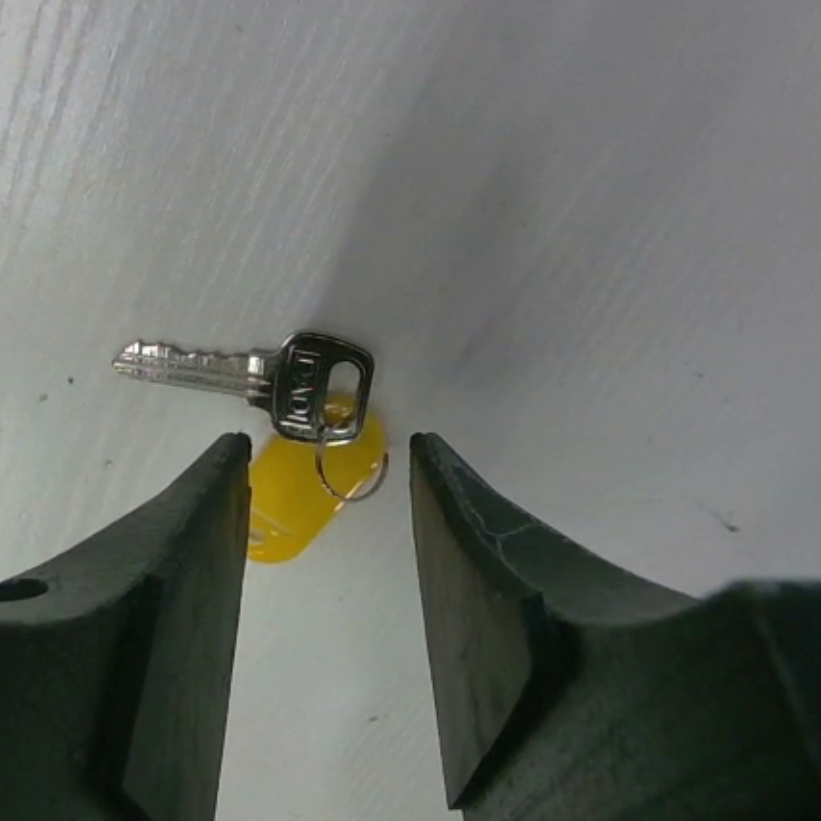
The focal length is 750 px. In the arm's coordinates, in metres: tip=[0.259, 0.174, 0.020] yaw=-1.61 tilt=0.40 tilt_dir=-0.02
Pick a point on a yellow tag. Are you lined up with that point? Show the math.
Yellow tag: at (291, 504)
Spot straight below the gripper: (331, 419)
Offset right in the image ≈ -0.009 m
Offset up in the image ≈ -0.023 m
Image right, in the arm's axes = (cos(yaw), sin(yaw)) = (cos(-1.61), sin(-1.61)) = (-0.039, -0.999)
Image up, in the arm's axes = (-sin(yaw), cos(yaw)) = (0.999, -0.039)
Move = offset right * image right + offset up * image up = -0.009 * (-0.039, -0.999) + (-0.023) * (0.999, -0.039) = (-0.023, 0.010) m
New position = tip + move = (0.259, 0.174) + (-0.023, 0.010) = (0.236, 0.184) m
Length of the move = sqrt((-0.023)^2 + 0.010^2) = 0.025 m
Lined up (within 0.02 m)? 0.025 >= 0.02, so no
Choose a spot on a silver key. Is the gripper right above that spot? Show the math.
Silver key: at (283, 379)
Spot straight below the gripper: (331, 419)
Offset right in the image ≈ -0.009 m
Offset up in the image ≈ 0.010 m
Image right, in the arm's axes = (cos(yaw), sin(yaw)) = (cos(-1.61), sin(-1.61)) = (-0.039, -0.999)
Image up, in the arm's axes = (-sin(yaw), cos(yaw)) = (0.999, -0.039)
Move = offset right * image right + offset up * image up = -0.009 * (-0.039, -0.999) + 0.010 * (0.999, -0.039) = (0.010, 0.009) m
New position = tip + move = (0.259, 0.174) + (0.010, 0.009) = (0.269, 0.183) m
Length of the move = sqrt(0.010^2 + 0.009^2) = 0.013 m
Lined up (within 0.02 m)? 0.013 < 0.02, so yes
